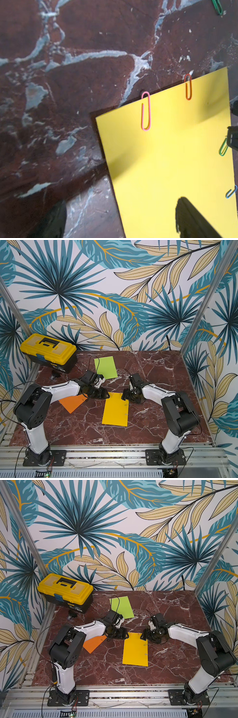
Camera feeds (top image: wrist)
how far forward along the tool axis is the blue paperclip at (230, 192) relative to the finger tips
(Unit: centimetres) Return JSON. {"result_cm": 7.6}
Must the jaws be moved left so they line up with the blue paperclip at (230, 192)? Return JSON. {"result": false}
